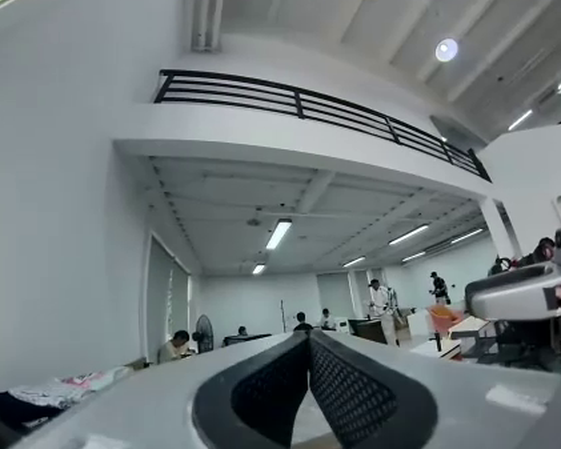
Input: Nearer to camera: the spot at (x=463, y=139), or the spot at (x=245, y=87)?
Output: The spot at (x=245, y=87).
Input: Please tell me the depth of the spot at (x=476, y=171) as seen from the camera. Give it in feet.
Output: 11.0 ft.
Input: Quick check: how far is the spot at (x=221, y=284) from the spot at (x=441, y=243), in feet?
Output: 21.8 ft.
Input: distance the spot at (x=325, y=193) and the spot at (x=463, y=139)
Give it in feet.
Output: 17.8 ft.
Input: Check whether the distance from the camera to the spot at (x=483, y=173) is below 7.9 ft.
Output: Nope.
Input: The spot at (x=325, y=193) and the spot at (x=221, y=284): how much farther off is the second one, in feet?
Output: 7.9 ft.
